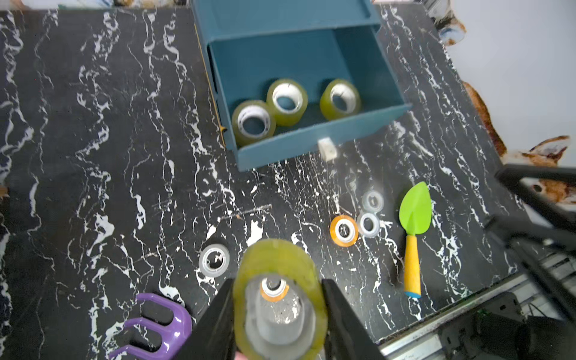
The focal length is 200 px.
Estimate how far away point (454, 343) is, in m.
0.362
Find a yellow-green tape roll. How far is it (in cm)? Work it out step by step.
Location: (273, 256)
Opposite edges: (233, 299), (323, 298)
Size in pixels = sqrt((323 - 233)^2 + (299 - 298)^2) = 90 px
True size: about 3.6 cm
Depth = focal length * true size / size in pixels = 200 * 3.6 / 90 = 8.0 cm
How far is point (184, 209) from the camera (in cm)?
34.0
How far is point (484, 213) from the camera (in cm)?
45.6
